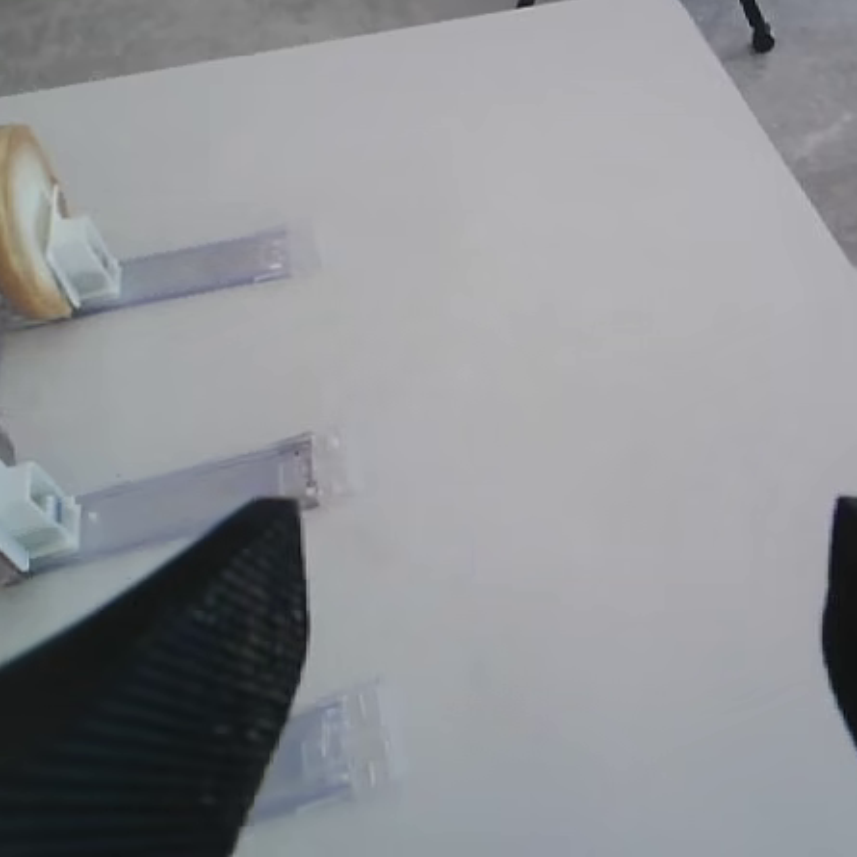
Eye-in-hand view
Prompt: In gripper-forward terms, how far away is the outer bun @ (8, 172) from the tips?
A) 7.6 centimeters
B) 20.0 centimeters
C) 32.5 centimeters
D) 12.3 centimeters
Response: C)

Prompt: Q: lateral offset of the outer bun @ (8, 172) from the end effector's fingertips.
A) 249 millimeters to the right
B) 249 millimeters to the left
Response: B)

